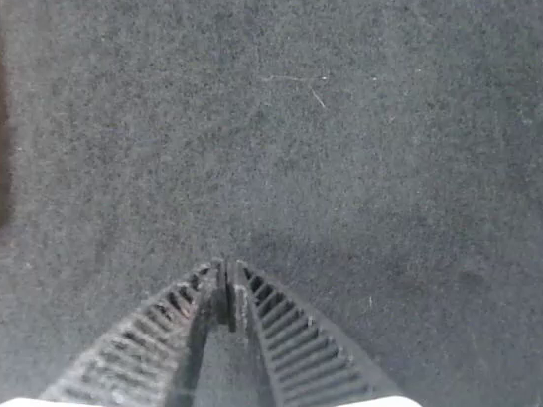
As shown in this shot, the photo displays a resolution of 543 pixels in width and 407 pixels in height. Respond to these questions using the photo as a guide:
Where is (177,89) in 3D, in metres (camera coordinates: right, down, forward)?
(-0.034, -0.041, 0.163)

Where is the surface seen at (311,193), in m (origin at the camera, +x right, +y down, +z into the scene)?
(0.014, -0.004, 0.163)

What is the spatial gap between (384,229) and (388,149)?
0.029 metres

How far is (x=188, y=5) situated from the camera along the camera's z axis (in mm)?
164

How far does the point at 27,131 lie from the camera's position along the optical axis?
0.159 metres

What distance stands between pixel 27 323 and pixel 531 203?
0.606 ft

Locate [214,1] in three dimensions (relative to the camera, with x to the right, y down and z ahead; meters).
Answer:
(-0.021, -0.073, 0.164)

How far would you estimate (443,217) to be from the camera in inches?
6.52

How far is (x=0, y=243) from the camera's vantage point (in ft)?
0.512

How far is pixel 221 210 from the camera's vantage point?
0.161 metres

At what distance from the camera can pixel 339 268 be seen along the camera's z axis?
0.163m

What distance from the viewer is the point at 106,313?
6.19 inches

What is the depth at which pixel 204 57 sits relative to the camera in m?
0.161

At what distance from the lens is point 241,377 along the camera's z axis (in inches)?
6.28

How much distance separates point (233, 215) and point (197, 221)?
0.53 inches

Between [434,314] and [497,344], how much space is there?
0.082 ft

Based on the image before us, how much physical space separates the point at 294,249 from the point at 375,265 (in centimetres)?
3.0

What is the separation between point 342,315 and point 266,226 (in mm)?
42
